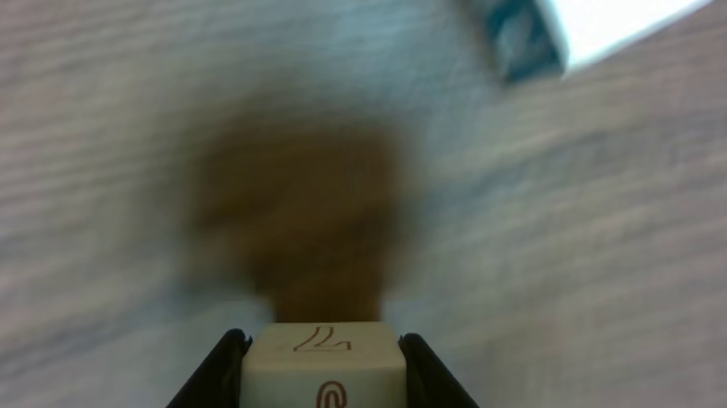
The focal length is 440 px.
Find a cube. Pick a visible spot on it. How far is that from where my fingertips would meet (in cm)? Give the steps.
Where the fingertips would meet: at (336, 357), depth ≈ 9.5 cm
Cube: at (322, 385), depth ≈ 7.5 cm
Ahead = object depth - fingertip depth = 7.5 - 9.5 = -2.0 cm
Right of the fingertips ≈ -0.2 cm
Down from the fingertips ≈ -0.2 cm
Straight-line distance = √(ahead² + right² + down²) = √((-2.0)² + (-0.2)² + (-0.2)²) = 2.0 cm
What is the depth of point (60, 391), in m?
0.115
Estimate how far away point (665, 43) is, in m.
0.106
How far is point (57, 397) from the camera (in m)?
0.115
